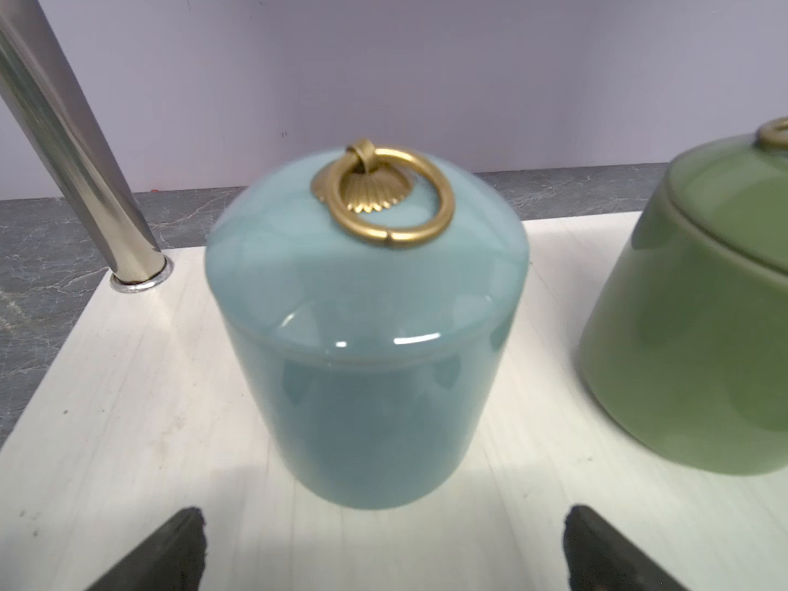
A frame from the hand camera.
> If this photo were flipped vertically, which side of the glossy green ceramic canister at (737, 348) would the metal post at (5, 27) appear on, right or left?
left
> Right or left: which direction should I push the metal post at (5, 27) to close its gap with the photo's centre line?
right
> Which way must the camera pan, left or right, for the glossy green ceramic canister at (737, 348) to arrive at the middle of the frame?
right
